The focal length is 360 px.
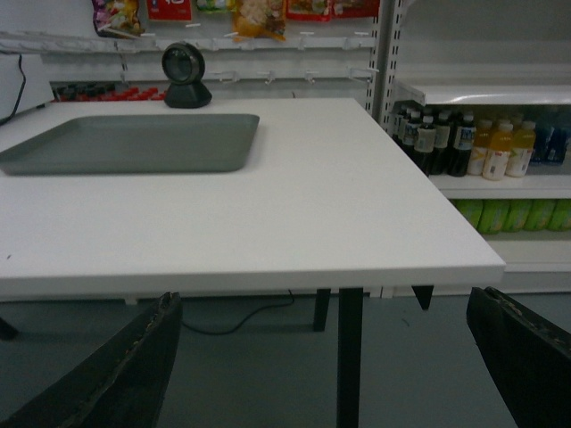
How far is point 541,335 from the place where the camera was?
78mm

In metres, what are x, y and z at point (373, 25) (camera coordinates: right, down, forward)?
(0.286, -0.686, 1.245)

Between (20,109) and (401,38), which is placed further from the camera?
(401,38)

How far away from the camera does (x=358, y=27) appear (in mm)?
1241

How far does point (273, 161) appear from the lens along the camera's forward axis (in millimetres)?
518

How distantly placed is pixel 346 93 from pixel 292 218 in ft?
3.64

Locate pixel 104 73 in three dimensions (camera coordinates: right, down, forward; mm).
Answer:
(-678, -533, 1284)

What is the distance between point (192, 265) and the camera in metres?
0.31

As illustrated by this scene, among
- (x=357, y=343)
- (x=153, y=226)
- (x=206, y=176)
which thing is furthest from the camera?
(x=357, y=343)

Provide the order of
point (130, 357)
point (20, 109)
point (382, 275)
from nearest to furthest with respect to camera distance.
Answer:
point (130, 357), point (382, 275), point (20, 109)

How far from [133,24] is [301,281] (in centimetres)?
121.5

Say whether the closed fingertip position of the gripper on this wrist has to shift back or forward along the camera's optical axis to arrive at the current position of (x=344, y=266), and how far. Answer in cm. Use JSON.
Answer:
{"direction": "forward", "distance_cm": 20.4}

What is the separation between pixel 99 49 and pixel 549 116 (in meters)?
1.62

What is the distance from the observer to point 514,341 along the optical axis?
0.08 meters

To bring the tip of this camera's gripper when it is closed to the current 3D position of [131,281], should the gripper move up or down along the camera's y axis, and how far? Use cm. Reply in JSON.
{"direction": "down", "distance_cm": 2.9}

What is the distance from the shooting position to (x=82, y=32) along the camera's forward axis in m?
1.21

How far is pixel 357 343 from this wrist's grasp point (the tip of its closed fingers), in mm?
549

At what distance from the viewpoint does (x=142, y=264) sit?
0.31 m

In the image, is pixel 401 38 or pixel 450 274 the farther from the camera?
pixel 401 38

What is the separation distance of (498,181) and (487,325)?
1.31m

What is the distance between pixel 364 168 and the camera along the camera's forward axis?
49.5cm

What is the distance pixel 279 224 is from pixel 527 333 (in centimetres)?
29.3

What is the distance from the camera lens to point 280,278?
303 millimetres

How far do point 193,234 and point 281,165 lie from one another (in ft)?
0.66

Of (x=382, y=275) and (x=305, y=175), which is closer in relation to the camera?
(x=382, y=275)

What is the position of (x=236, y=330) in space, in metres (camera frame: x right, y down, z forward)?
(-0.186, 0.374, 1.205)

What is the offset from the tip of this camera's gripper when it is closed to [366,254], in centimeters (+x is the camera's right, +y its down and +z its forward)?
(5.8, 0.8, 21.8)
